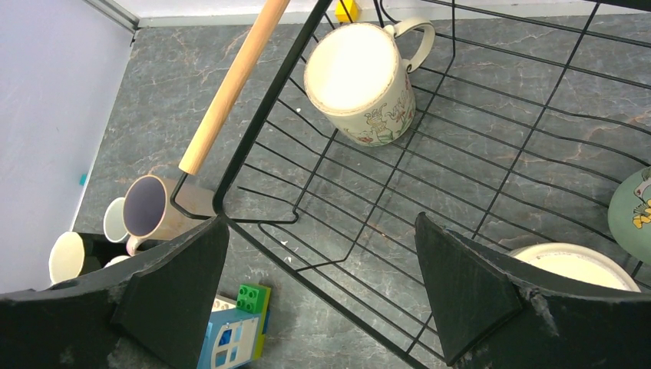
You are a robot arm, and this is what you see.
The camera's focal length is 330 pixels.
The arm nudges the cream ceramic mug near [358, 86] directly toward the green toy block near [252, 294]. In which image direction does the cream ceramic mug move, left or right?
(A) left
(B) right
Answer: A
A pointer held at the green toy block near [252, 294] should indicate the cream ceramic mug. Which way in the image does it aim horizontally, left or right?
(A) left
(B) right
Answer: B
